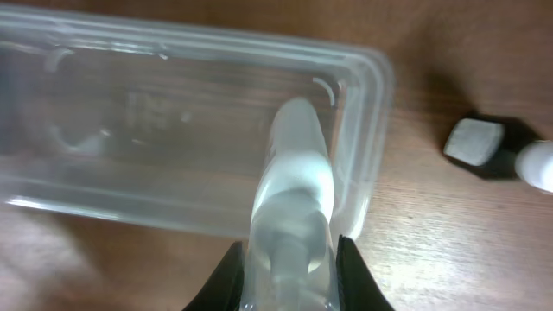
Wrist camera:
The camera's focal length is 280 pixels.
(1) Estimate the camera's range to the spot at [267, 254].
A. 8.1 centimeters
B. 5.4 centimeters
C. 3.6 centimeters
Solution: A. 8.1 centimeters
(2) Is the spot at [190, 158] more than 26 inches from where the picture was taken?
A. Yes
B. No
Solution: B. No
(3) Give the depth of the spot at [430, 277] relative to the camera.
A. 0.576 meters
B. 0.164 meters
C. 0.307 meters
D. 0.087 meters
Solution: C. 0.307 meters
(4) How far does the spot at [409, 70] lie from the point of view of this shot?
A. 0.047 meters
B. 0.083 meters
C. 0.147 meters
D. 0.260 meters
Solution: D. 0.260 meters
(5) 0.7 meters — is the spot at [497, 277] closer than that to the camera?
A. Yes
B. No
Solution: A. Yes
